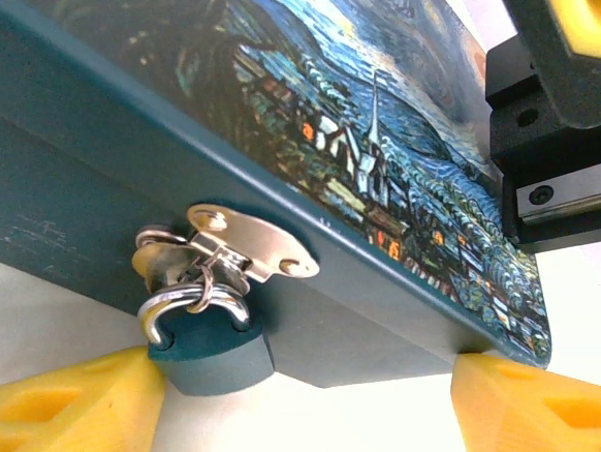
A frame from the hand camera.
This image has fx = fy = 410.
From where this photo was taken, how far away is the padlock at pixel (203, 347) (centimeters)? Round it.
It's 8 centimeters away.
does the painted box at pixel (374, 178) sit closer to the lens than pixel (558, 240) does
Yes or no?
yes
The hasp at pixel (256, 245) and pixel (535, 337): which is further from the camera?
Probably pixel (535, 337).
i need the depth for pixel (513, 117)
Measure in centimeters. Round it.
Somewhere near 11 centimeters.
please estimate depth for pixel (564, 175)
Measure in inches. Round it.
Depth: 4 inches.
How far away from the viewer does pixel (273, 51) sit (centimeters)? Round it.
The camera is 6 centimeters from pixel (273, 51).
